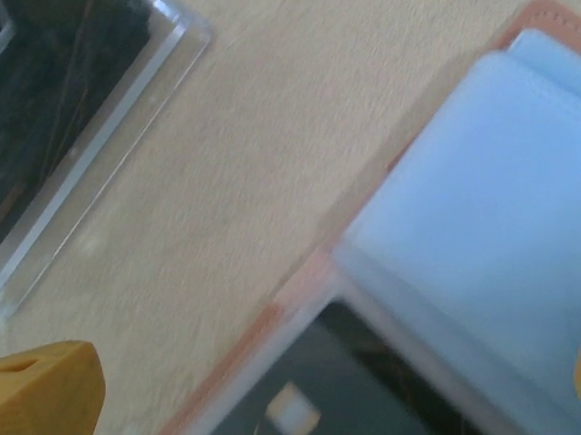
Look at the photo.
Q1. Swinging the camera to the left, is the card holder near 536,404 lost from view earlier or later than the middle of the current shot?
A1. earlier

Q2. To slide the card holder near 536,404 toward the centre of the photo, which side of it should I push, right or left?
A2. right

